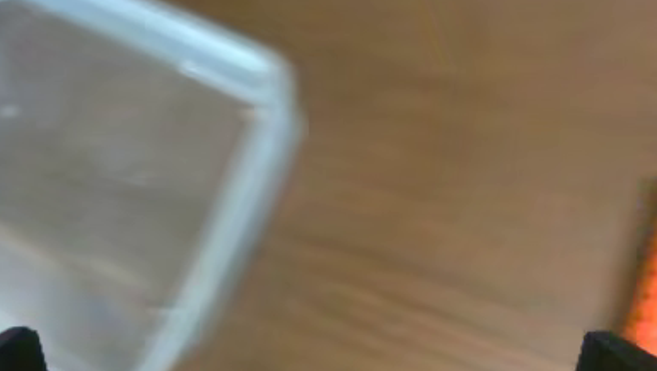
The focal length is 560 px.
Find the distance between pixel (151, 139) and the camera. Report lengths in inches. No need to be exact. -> approx. 15 inches
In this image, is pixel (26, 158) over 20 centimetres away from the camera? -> yep
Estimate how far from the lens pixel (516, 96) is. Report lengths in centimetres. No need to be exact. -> approx. 34 centimetres
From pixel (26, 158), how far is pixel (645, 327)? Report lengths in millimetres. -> approx. 409 millimetres
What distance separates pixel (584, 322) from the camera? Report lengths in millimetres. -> approx. 323 millimetres
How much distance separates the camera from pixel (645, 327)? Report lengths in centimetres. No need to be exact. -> approx. 31 centimetres
